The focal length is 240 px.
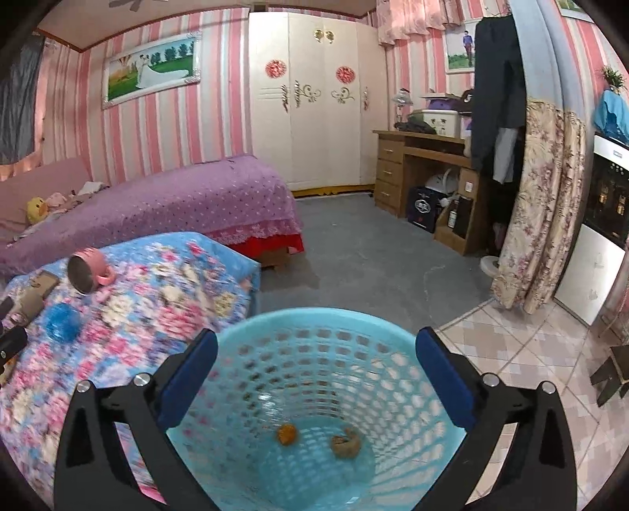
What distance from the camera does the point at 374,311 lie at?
99.0cm

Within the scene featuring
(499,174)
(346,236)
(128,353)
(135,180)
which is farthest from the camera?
(135,180)

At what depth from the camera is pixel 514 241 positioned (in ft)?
2.474

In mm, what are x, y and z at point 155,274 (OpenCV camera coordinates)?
(-258, 27, 329)

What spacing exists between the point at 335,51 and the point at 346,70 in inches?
10.57

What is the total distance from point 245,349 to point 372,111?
111.54 inches

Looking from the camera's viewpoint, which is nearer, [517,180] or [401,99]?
[517,180]

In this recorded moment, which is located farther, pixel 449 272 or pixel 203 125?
pixel 203 125

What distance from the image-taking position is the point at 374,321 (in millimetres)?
245

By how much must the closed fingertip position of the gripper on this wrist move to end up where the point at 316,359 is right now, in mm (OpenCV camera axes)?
(0, 90, 154)

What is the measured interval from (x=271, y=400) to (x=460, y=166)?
5.477 ft

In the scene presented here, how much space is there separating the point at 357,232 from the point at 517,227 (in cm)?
111.5

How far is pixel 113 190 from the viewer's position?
152.7 centimetres

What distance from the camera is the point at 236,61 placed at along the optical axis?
2064 millimetres

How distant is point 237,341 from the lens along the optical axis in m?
0.234

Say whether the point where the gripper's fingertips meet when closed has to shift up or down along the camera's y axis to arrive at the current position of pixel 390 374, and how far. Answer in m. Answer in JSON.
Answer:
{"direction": "down", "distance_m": 0.095}

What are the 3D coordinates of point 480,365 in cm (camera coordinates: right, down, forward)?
(60.6, 39.2, 66.9)

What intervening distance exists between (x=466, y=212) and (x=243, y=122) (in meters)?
2.549

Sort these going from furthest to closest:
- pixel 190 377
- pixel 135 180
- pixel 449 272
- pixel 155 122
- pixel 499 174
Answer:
pixel 155 122, pixel 135 180, pixel 449 272, pixel 499 174, pixel 190 377

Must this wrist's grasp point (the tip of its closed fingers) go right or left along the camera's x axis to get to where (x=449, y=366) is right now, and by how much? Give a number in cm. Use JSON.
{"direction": "right", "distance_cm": 4.9}

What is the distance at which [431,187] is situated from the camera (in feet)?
5.772

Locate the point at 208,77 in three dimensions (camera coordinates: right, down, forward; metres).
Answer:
(-1.250, -2.124, 2.056)

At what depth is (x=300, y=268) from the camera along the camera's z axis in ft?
4.316

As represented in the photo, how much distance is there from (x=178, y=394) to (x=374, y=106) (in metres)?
2.965

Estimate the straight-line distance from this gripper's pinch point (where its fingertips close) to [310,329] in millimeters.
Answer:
144

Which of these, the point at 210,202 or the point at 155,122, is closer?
the point at 210,202

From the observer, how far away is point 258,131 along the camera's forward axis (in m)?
2.074
